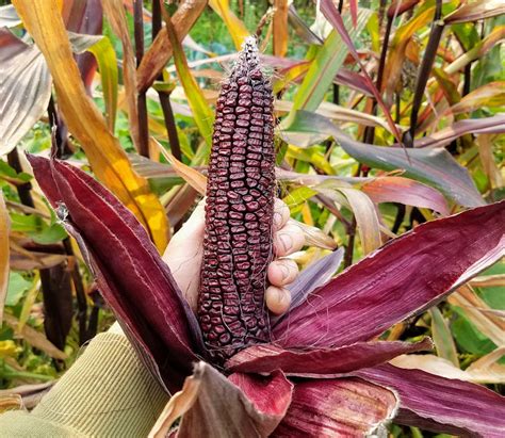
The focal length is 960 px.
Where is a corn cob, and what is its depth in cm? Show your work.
Location: (239, 211)
Endpoints: (226, 358), (248, 38)
Span in the image = √((248 − 226)² + (358 − 38)²) = 321 px
Real span ≈ 18.5 cm
Depth = focal length × real span / span in the image = 960 × 18.5 / 321 = 55.3 cm
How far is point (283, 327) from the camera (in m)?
0.58
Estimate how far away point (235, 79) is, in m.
0.55
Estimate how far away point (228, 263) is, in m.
0.56
